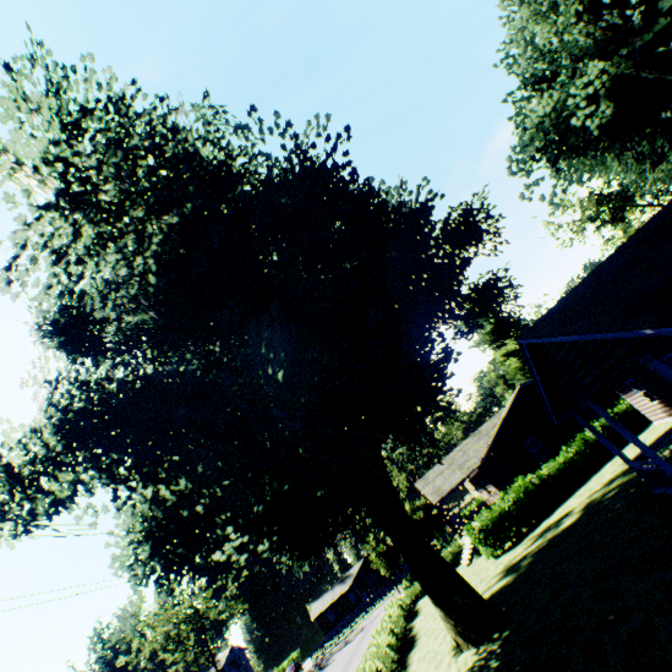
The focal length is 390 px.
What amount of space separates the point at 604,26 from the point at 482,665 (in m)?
25.5

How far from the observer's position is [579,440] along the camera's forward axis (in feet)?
78.3

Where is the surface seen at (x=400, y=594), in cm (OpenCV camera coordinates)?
(757, 2998, 4492)

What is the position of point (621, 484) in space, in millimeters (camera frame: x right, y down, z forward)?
(12450, 6458, 16764)

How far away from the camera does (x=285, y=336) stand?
11506 millimetres

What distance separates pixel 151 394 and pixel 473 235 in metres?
18.0

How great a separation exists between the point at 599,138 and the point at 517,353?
26072 mm

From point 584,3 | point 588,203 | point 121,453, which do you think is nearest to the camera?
point 121,453

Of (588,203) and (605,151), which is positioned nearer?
(605,151)

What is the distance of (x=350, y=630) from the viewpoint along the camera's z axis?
53646 millimetres

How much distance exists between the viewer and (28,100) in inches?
508

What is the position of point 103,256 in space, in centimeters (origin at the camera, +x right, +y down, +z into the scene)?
(-596, -204, 1019)

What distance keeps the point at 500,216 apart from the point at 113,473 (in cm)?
1982

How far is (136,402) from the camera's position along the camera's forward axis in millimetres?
9749

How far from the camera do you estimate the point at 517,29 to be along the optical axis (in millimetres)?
20341

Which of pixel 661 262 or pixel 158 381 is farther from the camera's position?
pixel 158 381

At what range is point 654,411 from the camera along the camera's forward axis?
20345 mm

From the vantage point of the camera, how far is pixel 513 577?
17.1 meters

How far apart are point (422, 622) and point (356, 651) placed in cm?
1434

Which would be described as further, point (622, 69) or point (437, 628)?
point (437, 628)

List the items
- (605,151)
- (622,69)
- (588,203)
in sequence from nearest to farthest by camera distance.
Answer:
(622,69), (605,151), (588,203)

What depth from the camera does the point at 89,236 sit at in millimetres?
10859

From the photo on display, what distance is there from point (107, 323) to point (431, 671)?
55.4ft
